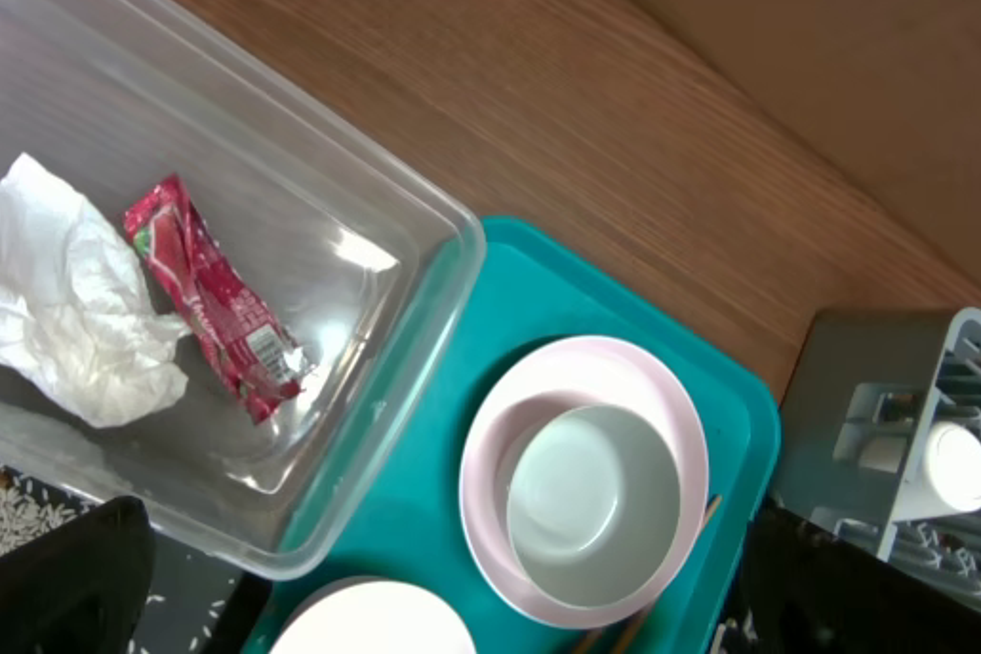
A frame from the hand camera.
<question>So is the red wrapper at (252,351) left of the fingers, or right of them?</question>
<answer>Going by the photo, left.</answer>
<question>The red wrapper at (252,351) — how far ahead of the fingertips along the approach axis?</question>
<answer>About 0.223 m, forward only.</answer>
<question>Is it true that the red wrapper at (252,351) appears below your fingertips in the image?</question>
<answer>No.</answer>
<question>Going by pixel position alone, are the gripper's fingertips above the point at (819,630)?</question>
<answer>Yes.</answer>
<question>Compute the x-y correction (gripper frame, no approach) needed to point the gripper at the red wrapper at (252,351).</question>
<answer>The alignment correction needed for the red wrapper at (252,351) in the tool frame is 0.109 m to the left and 0.096 m down.</answer>
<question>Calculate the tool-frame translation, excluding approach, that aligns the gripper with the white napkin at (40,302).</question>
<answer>Move the gripper 0.190 m to the left and 0.049 m down.</answer>
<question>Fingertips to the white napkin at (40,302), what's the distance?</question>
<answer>About 0.271 m straight-line.</answer>
